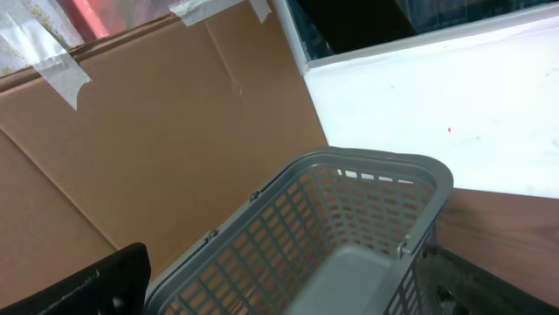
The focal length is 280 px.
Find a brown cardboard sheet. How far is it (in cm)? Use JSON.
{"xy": [157, 131], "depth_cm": 52.2}
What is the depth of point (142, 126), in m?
0.503
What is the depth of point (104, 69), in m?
0.457
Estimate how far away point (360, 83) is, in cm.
70.7
